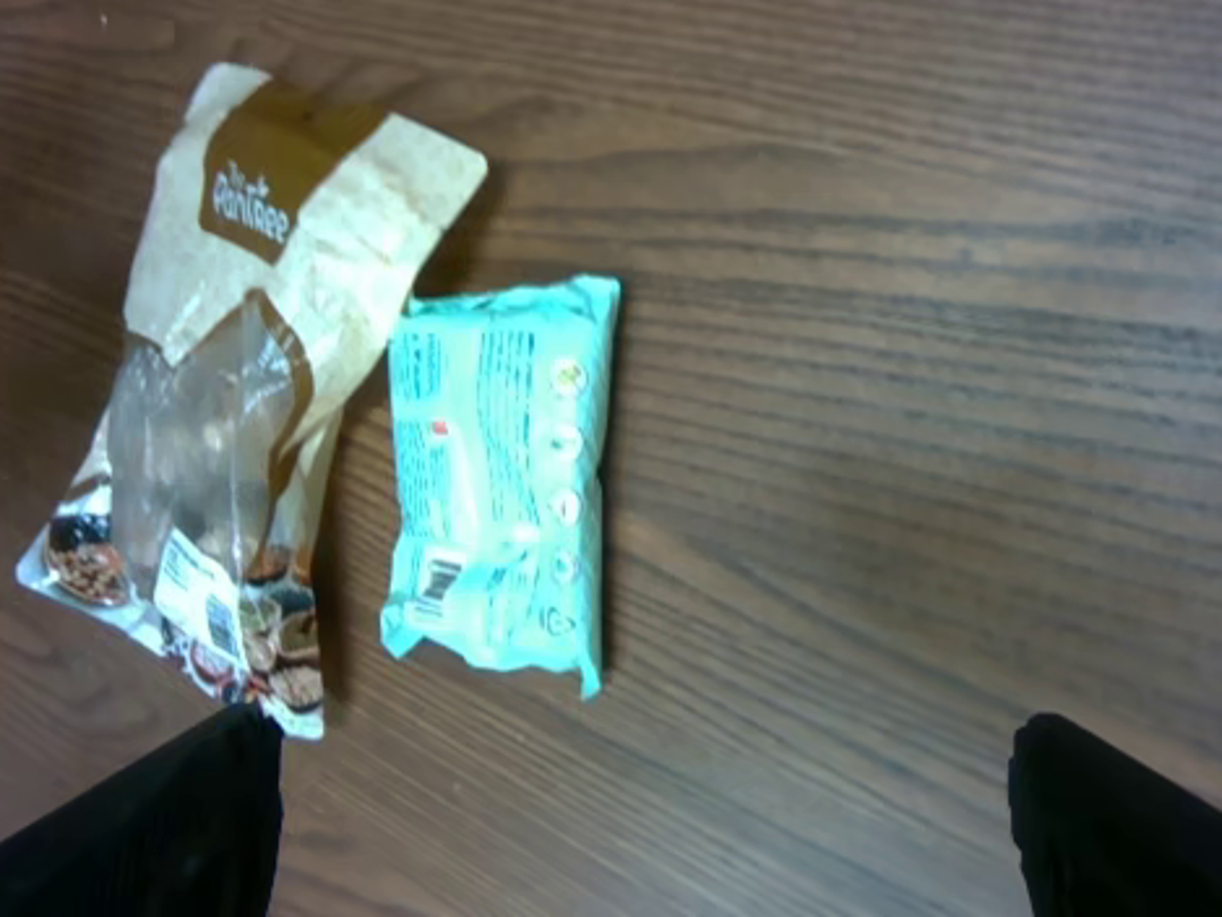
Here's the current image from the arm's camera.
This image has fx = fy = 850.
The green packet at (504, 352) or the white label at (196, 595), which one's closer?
green packet
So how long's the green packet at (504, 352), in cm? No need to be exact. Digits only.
12
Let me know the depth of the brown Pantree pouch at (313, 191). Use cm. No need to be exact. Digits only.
27
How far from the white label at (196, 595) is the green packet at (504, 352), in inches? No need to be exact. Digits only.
6
